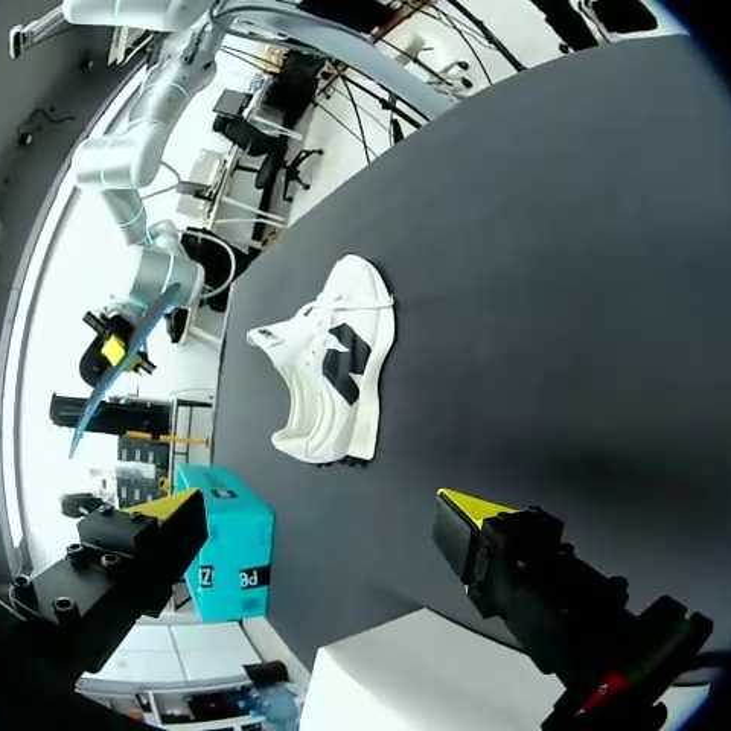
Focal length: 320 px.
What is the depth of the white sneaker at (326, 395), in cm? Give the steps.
Real span ≈ 21.1 cm
Edge pixels: (317, 297), (333, 461)
Span in the image = √((333 - 317)² + (461 - 297)²) = 165 px
Distance from the camera = focal length · real span / span in the image = 320 · 21.1 / 165 = 40.9 cm
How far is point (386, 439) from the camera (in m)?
0.392
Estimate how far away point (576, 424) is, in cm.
19.9
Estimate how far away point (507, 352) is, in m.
0.267
